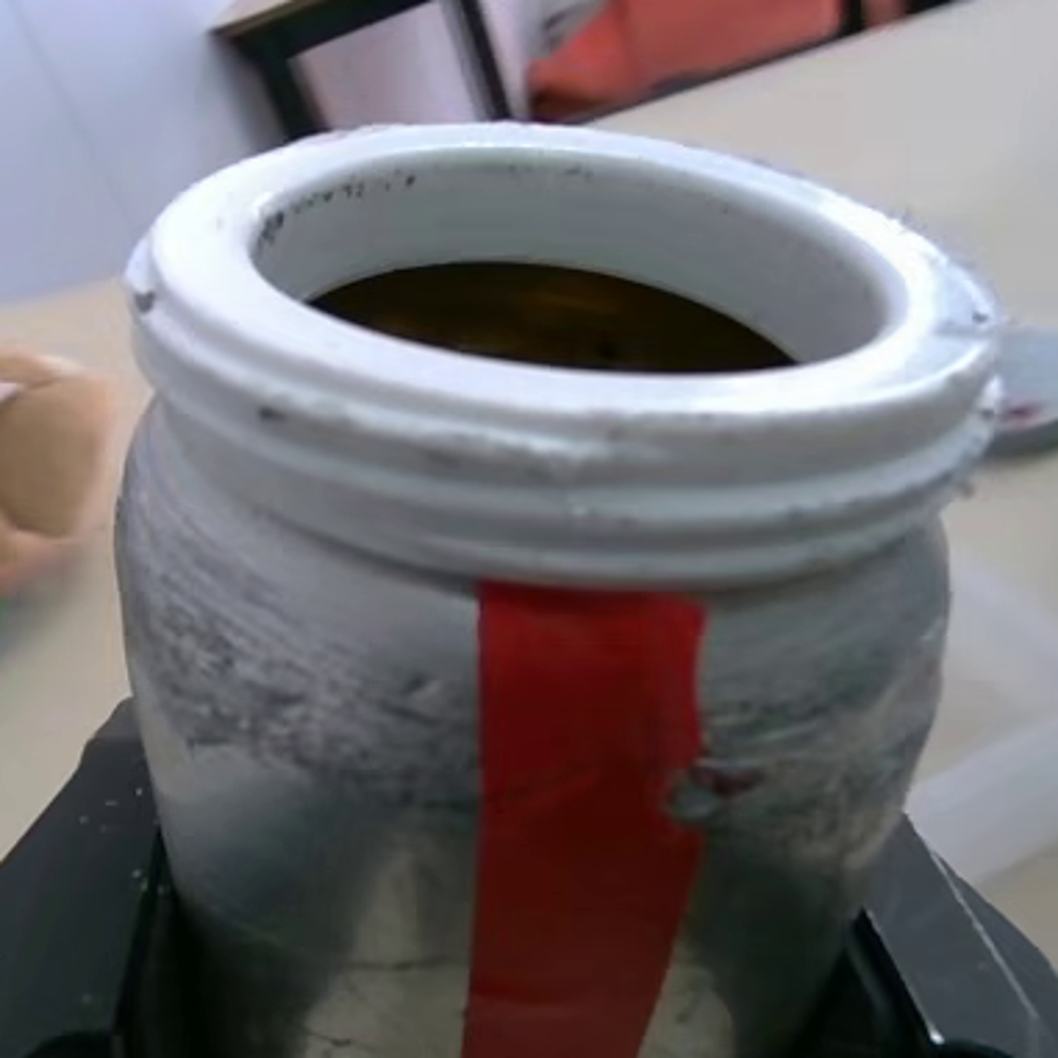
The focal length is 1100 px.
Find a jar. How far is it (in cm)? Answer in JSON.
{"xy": [462, 842], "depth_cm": 5.4}
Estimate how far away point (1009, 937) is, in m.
0.064
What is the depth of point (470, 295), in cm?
6.7
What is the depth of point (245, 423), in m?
0.051
